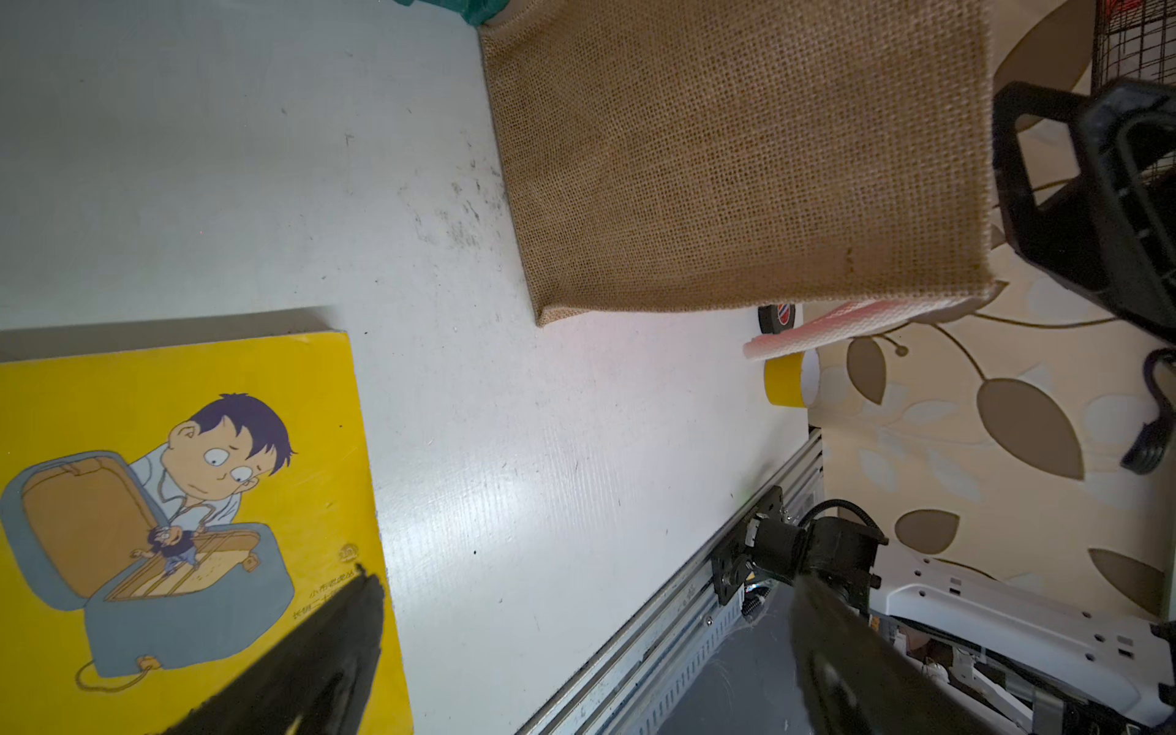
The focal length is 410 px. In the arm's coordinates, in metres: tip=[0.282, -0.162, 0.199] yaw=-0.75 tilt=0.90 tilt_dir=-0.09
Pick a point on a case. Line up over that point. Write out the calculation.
Case: pixel (144, 626)
Going straight down, the gripper lands at: (361, 480)
Error right in the image ≈ -0.077 m
Error up in the image ≈ -0.043 m
Image right, in the arm's axes = (cos(yaw), sin(yaw)) = (cos(-0.75), sin(-0.75)) = (0.732, -0.682)
Image up, in the arm's axes = (-sin(yaw), cos(yaw)) = (0.682, 0.732)
Move = error right × image right + error up × image up = -0.077 × (0.732, -0.682) + (-0.043) × (0.682, 0.732) = (-0.086, 0.021) m
New position = tip + move = (0.282, -0.162) + (-0.086, 0.021) = (0.196, -0.141) m
Length of the move = √((-0.086)² + 0.021²) = 0.089 m
Lined up before the move (within 0.02 m)? 0.089 ≥ 0.02, so no
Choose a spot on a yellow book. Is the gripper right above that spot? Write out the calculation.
Yellow book: pixel (190, 503)
Going straight down, the gripper lands at: (361, 480)
Error right in the image ≈ -0.064 m
Error up in the image ≈ 0.000 m
Image right, in the arm's axes = (cos(yaw), sin(yaw)) = (cos(-0.75), sin(-0.75)) = (0.732, -0.682)
Image up, in the arm's axes = (-sin(yaw), cos(yaw)) = (0.682, 0.732)
Move = error right × image right + error up × image up = -0.064 × (0.732, -0.682) + 0.000 × (0.682, 0.732) = (-0.047, 0.044) m
New position = tip + move = (0.282, -0.162) + (-0.047, 0.044) = (0.235, -0.118) m
Length of the move = √((-0.047)² + 0.044²) = 0.064 m
Lined up (within 0.02 m)? 0.064 ≥ 0.02, so no
